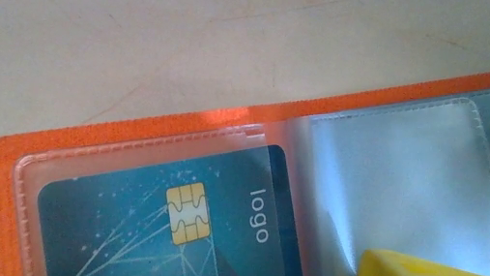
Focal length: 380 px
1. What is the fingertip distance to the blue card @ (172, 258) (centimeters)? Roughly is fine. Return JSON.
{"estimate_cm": 3}
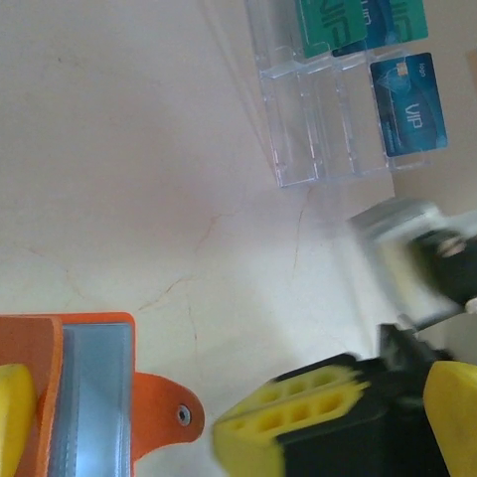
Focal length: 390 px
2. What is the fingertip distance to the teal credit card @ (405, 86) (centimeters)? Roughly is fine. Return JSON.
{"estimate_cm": 34}
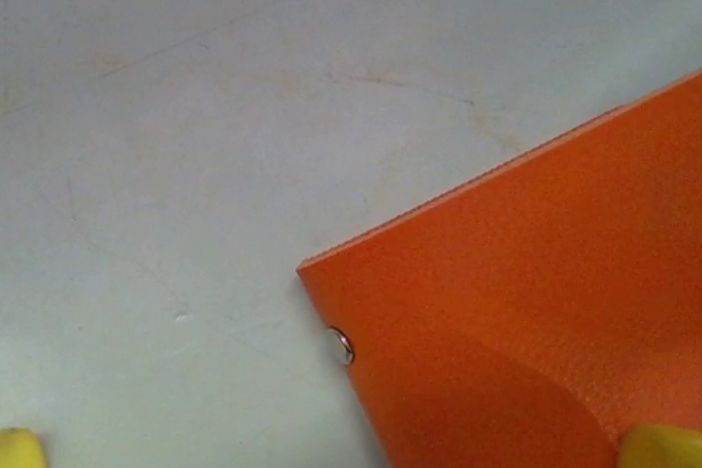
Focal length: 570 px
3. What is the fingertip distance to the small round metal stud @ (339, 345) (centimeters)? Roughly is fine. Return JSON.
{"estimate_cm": 2}
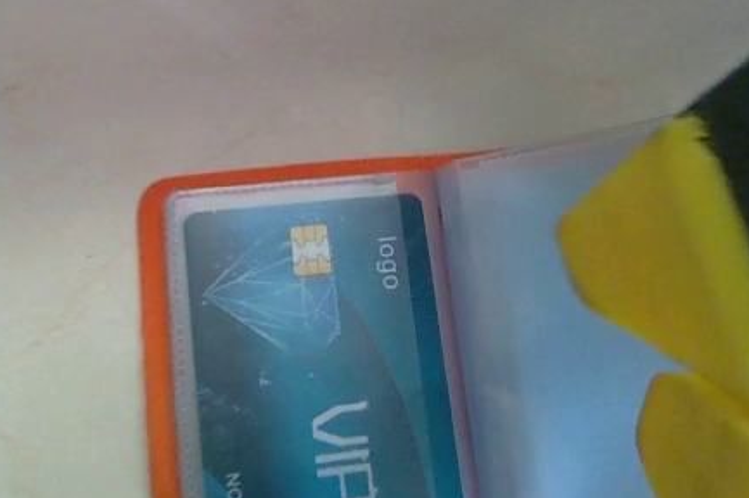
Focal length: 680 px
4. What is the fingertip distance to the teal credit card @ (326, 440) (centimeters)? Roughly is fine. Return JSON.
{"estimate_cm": 6}
